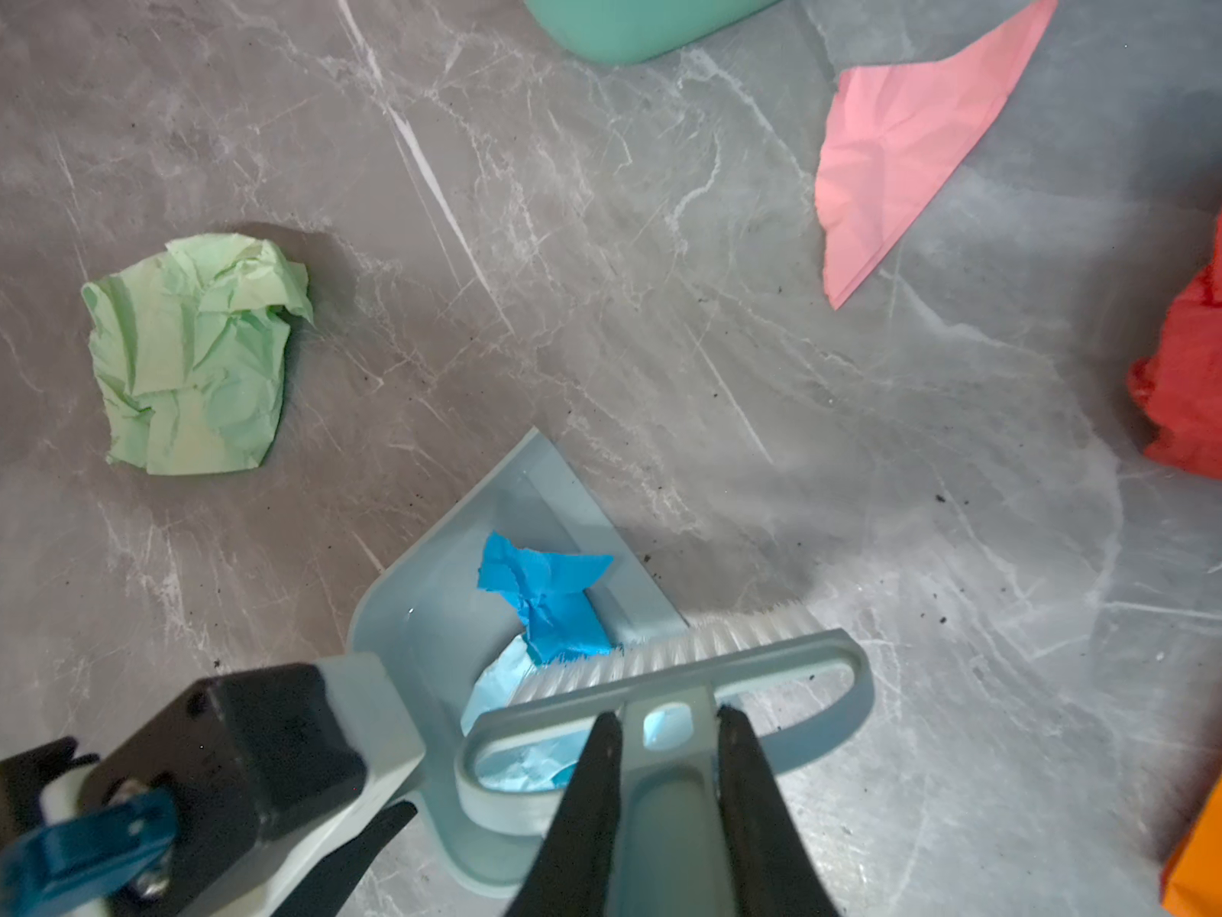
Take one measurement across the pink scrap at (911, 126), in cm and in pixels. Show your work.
Real size ≈ 5.4 cm
Edges: (844, 72), (959, 165)
Apparent size = √((959 − 844)² + (165 − 72)²) = 148 px
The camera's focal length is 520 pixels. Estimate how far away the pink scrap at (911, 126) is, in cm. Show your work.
Depth = focal length × real size ÷ apparent size = 520 × 5.4 ÷ 148 = 19.0 cm
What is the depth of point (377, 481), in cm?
23.9
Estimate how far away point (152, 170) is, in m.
0.293
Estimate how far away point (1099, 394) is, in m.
0.176
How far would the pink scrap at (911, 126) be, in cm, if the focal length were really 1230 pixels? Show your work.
Depth = focal length × real size ÷ apparent size = 1230 × 5.4 ÷ 148 = 44.9 cm
